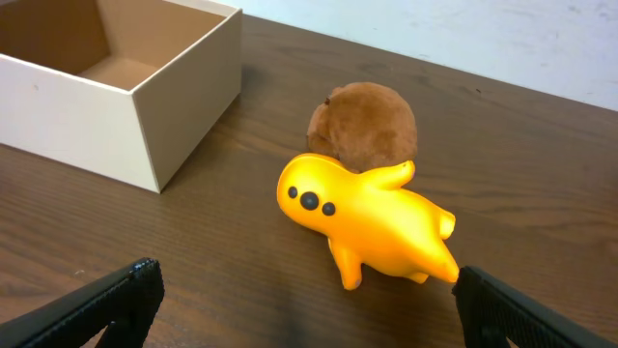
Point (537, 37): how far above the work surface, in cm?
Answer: 7.9
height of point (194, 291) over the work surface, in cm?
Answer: 0.0
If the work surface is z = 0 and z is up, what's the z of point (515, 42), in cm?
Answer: 6.5
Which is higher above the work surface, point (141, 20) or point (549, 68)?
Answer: point (141, 20)
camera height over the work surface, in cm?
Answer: 22.7
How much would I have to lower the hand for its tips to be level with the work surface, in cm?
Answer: 13.6
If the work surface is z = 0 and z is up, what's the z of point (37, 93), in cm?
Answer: 7.9
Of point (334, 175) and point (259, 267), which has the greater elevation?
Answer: point (334, 175)
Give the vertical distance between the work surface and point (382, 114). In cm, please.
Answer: 7.7
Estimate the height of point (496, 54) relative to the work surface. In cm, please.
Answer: 4.0
